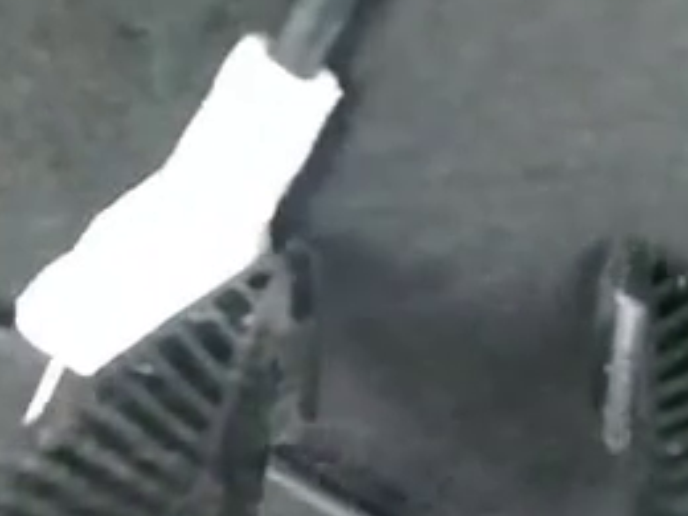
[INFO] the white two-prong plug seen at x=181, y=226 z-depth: 12.6 cm
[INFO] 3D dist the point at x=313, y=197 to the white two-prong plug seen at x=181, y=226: 1.4 cm
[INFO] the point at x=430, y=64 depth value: 11.1 cm
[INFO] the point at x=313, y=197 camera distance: 12.4 cm
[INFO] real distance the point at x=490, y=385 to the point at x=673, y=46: 4.7 cm
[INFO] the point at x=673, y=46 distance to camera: 10.6 cm
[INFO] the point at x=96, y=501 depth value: 9.8 cm
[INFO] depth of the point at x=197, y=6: 11.1 cm
